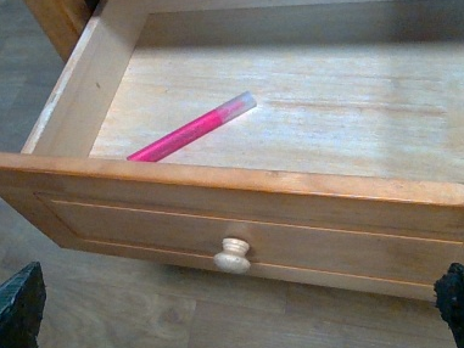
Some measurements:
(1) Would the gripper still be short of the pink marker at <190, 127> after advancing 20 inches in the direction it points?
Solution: No
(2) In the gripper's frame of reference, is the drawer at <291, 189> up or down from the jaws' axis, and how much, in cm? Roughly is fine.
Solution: 7 down
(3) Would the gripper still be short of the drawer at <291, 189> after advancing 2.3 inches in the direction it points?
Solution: Yes
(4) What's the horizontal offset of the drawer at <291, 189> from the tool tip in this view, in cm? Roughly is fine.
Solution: 4 right
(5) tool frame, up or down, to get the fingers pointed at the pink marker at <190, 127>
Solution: down
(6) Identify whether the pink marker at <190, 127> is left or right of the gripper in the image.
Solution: left
